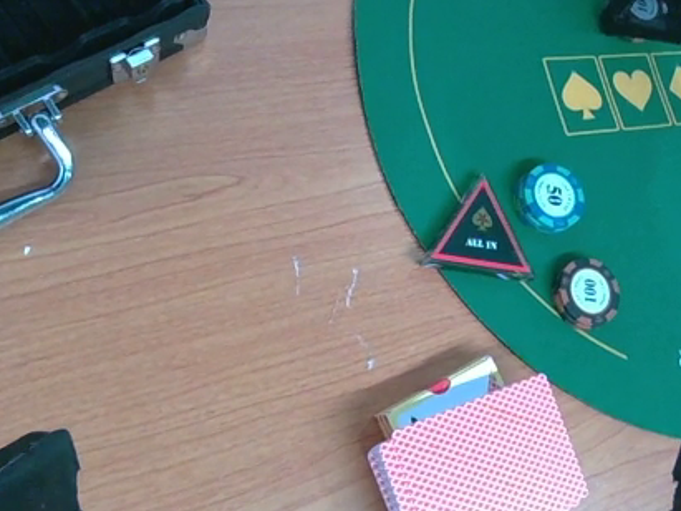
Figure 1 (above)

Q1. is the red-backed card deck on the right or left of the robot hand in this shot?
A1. Right.

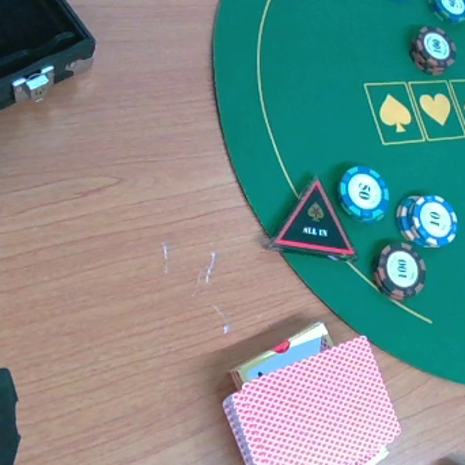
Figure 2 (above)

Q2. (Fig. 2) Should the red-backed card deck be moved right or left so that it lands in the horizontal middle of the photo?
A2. Left.

